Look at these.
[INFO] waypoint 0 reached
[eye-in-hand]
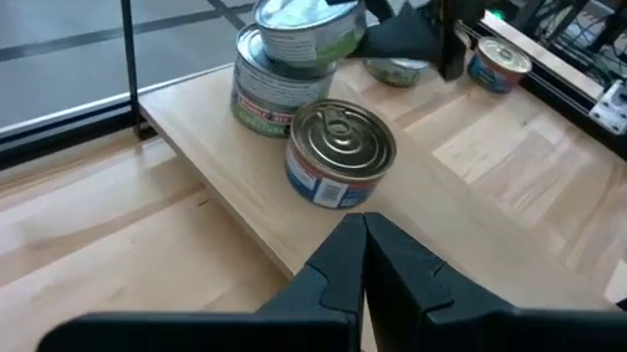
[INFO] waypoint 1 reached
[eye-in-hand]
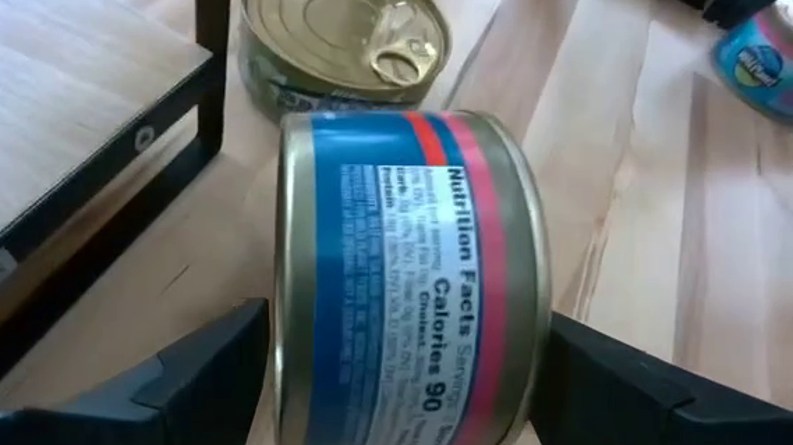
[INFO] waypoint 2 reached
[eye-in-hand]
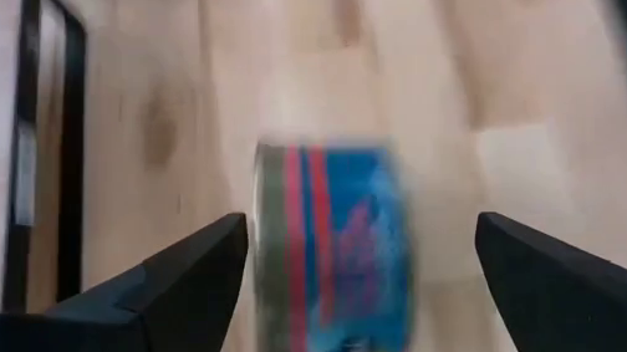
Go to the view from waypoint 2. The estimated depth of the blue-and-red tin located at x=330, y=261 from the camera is 4.5 in.
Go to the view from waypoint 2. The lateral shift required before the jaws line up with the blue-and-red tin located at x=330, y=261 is 0.4 in to the left.
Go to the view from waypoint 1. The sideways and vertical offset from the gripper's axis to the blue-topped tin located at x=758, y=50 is 9.7 in to the right and 2.9 in up.
